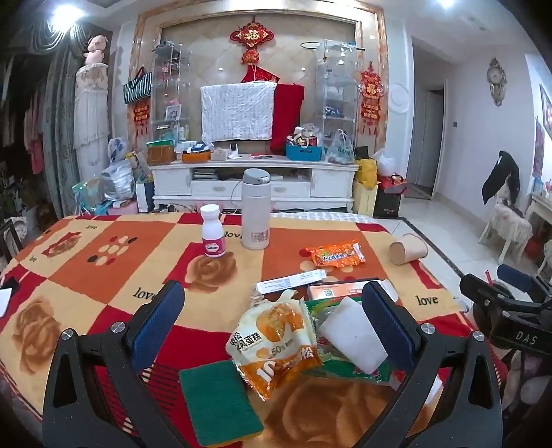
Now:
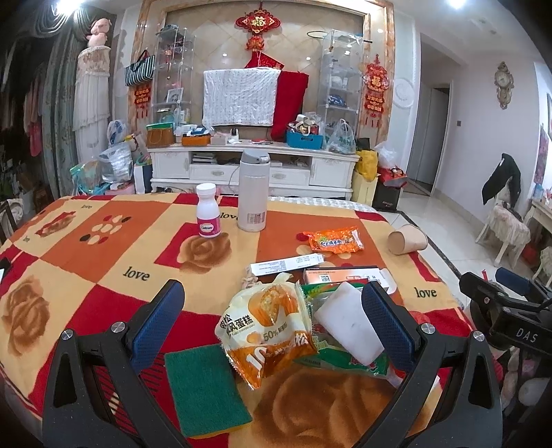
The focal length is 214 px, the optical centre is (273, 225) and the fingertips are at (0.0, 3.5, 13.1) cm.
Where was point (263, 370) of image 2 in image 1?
[273, 383]
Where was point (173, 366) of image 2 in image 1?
[187, 381]
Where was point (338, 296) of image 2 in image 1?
[341, 311]
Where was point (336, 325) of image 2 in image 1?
[339, 337]
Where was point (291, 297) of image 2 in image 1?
[296, 314]
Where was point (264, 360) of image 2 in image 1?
[273, 373]
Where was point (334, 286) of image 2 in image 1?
[336, 301]
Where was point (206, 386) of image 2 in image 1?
[219, 399]
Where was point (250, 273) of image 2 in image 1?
[256, 291]
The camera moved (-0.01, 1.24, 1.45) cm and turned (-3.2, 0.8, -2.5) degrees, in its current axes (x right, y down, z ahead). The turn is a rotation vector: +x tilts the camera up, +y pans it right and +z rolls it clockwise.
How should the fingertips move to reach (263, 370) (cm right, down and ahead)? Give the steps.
Match in image 1: (273, 383)
Lens distortion: too large to triangulate
Depth ≈ 16.8 cm
Right of the camera ≈ -0.9 cm
Down from the camera ≈ 13.8 cm
From the fingertips = (right, down, depth) - fingertips = (-0.9, 13.8, 16.8) - (0.0, 3.5, 13.1) = (-0.9, 10.3, 3.7) cm
Between the fingers? no
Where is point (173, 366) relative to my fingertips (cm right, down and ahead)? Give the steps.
Match in image 1: (187, 381)
Lens distortion: too large to triangulate
Depth ≈ 16.4 cm
Right of the camera ≈ -10.2 cm
Down from the camera ≈ 14.4 cm
From the fingertips = (right, down, depth) - fingertips = (-10.2, 14.4, 16.4) - (0.0, 3.5, 13.1) = (-10.2, 10.9, 3.3) cm
Between the fingers? no
